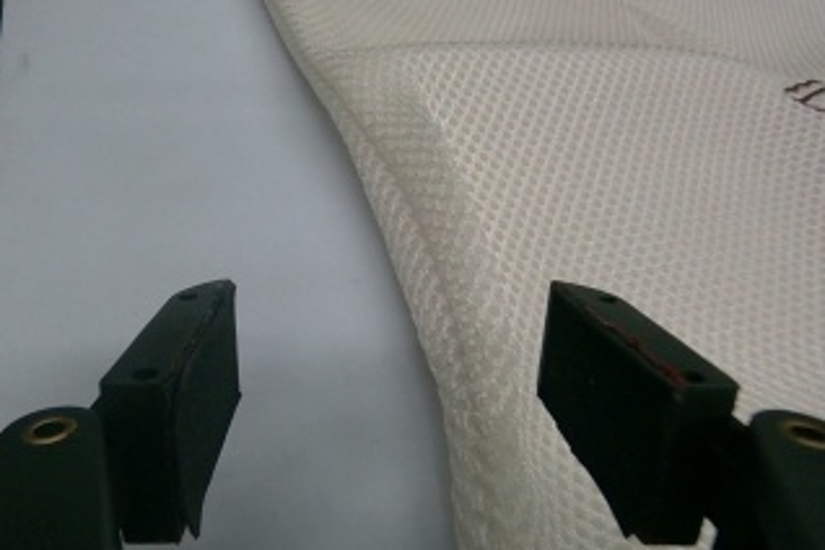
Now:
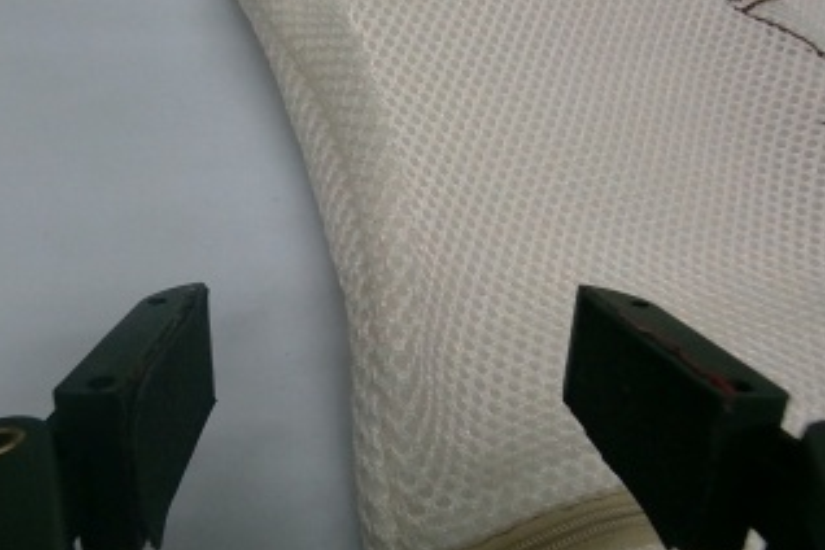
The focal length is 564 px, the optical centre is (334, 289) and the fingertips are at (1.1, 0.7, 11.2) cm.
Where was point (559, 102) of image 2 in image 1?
[630, 188]
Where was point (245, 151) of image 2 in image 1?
[328, 233]
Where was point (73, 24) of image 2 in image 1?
[156, 107]
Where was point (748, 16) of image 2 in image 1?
[808, 107]
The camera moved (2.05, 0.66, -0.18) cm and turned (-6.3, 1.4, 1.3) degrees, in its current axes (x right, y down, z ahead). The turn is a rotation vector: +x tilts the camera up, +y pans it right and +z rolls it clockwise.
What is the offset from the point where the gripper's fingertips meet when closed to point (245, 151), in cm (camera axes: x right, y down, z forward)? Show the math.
In image 1: (328, 233)
Lens distortion: small
With the camera's turn undone = (328, 233) rotated by (6.3, -1.4, -1.3) degrees = (312, 170)
Parallax in x = 312 - 245 = 67 px
Pixels from centre = 312 - 334 = -22 px
Depth = (focal length × move right - pixels from centre × move ahead) / parallax = (564 × 2.05 - (-22) × (-0.18)) / 67 = (1156.2 - 3.96) / 67 = 1152.24 / 67 = 17.2 cm
Right of the camera = (x - centre x) × depth / focal length = (245 - 334) × 17.2 / 564 = -2.7 cm
Down from the camera = (y - centre y) × depth / focal length = (151 - 289) × 17.2 / 564 = -4.2 cm
Offset = (right, down, depth) - fingertips = (-2.7, -4.2, 17.2) - (1.1, 0.7, 11.2) = (-3.8, -4.9, 6.0) cm
Would the fingertips close on that exact spot? no
